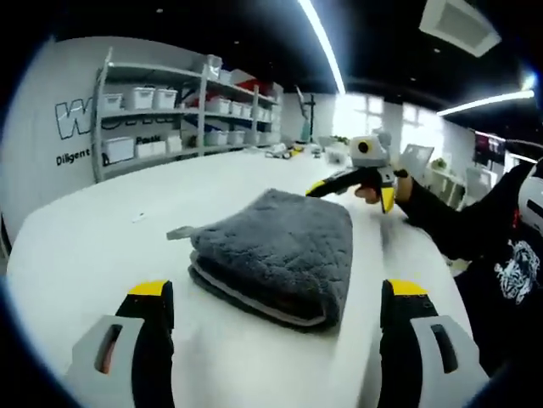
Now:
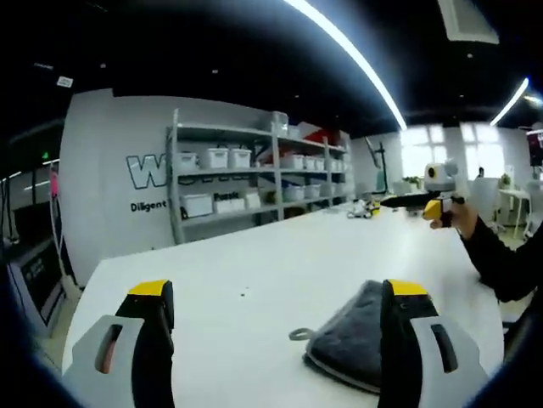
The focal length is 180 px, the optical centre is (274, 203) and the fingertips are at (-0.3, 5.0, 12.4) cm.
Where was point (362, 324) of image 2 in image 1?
[257, 223]
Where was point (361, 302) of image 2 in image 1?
[259, 205]
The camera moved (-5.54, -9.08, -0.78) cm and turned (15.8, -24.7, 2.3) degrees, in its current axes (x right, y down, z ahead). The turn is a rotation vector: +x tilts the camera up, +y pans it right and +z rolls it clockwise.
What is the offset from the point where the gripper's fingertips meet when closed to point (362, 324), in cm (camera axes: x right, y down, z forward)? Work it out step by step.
Same point in image 1: (257, 223)
Lens distortion: too large to triangulate
Estimated depth ≈ 18.3 cm
Right of the camera ≈ 12.0 cm
Down from the camera ≈ 16.5 cm
From the fingertips = (right, down, depth) − fingertips = (12.0, 16.5, 18.3) − (-0.3, 5.0, 12.4) = (12.3, 11.5, 5.9) cm
Between the fingers? no
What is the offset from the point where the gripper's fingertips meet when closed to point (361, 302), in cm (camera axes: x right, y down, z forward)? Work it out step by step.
Same point in image 1: (259, 205)
Lens distortion: too large to triangulate
Estimated depth ≈ 23.7 cm
Right of the camera ≈ 14.2 cm
Down from the camera ≈ 16.1 cm
From the fingertips = (right, down, depth) − fingertips = (14.2, 16.1, 23.7) − (-0.3, 5.0, 12.4) = (14.5, 11.1, 11.3) cm
Between the fingers? no
